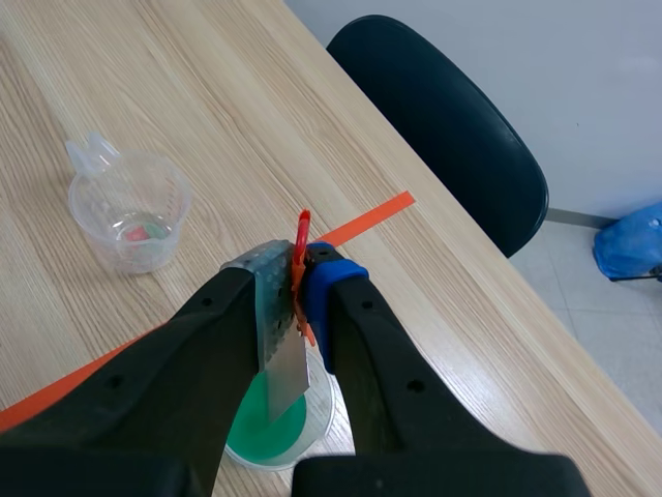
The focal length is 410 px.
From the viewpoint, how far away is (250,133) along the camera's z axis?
1.697ft

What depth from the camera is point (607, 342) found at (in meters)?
1.519

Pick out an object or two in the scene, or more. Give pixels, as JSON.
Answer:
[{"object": "small orange-red clip", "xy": [302, 243]}]

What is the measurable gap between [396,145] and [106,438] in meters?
0.580

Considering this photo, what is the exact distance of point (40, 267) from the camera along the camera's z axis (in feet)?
1.204

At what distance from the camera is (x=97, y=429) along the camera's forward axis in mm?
53

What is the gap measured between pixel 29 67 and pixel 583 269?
1.846m

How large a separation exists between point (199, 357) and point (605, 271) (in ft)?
6.463

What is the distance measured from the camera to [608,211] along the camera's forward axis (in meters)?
1.668

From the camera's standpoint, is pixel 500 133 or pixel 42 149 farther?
pixel 500 133

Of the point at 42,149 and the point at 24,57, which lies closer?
the point at 42,149

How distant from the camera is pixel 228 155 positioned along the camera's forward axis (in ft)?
1.607

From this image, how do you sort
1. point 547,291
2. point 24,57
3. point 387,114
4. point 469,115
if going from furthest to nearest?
point 547,291 > point 387,114 > point 469,115 > point 24,57

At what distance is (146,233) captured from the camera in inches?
16.26

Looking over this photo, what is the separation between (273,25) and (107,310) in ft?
1.623

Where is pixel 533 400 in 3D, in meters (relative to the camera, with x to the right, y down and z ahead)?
(0.231, 0.181, 0.472)

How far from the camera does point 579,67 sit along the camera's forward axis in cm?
103.5

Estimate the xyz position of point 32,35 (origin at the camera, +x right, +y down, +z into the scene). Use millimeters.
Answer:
(-364, -252, 478)
